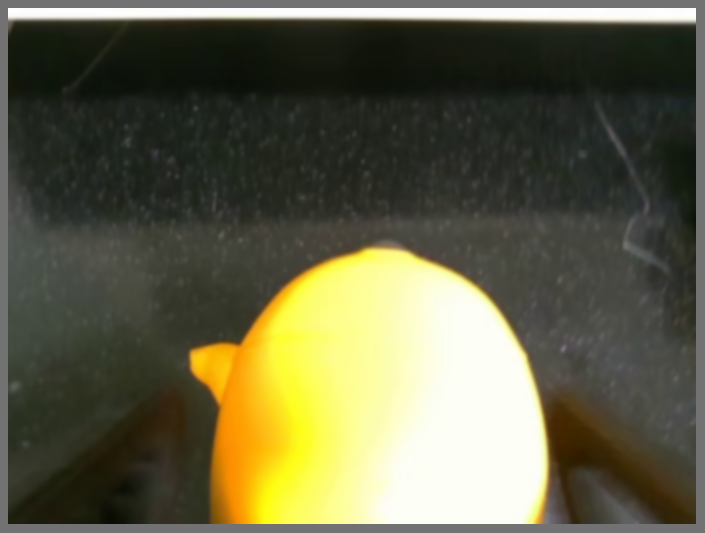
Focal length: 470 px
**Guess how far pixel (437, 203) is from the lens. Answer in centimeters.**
25.1 centimeters

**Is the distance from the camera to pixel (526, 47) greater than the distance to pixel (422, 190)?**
Yes

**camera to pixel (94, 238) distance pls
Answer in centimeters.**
23.2 centimeters

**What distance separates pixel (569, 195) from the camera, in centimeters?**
25.7 centimeters

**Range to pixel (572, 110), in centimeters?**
28.8 centimeters

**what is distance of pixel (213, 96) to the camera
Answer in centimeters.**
28.1 centimeters

